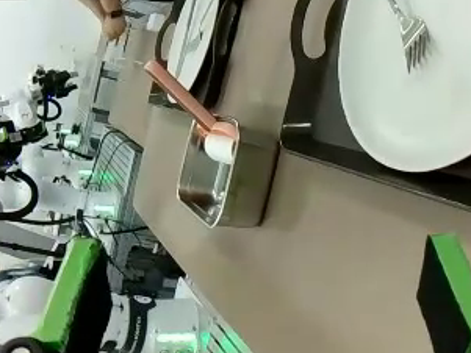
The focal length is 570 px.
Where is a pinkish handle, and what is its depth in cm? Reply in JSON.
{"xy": [166, 80], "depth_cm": 65.5}
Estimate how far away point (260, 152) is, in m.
0.62
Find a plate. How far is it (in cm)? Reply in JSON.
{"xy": [420, 121], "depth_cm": 41.8}
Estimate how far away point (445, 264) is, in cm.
12.2
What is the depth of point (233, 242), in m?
0.69
